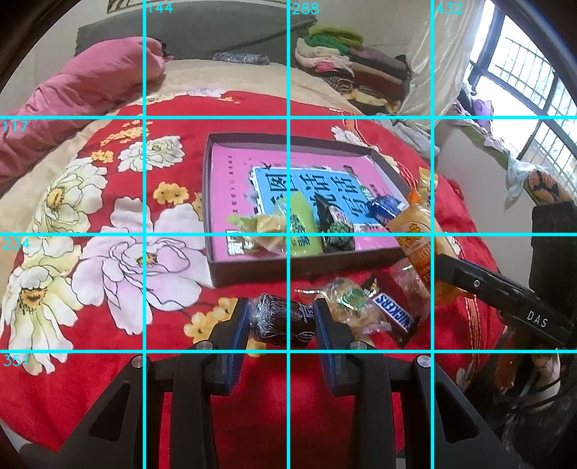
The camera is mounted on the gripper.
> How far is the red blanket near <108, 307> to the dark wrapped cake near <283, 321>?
About 15.1 cm, straight-line.
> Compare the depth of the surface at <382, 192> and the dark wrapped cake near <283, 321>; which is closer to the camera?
The dark wrapped cake near <283, 321>.
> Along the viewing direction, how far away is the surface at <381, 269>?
About 23.0 cm.
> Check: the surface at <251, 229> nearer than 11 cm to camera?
No.
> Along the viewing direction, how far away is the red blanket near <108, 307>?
13.9 cm or so.
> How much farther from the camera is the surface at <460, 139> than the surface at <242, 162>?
Around 87.3 cm deeper.
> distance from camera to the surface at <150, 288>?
That's 15.2 cm.
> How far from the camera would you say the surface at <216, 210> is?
The camera is 23.2 cm from the surface at <216, 210>.
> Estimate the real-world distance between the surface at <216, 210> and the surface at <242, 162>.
Best guess: 10.3 cm.
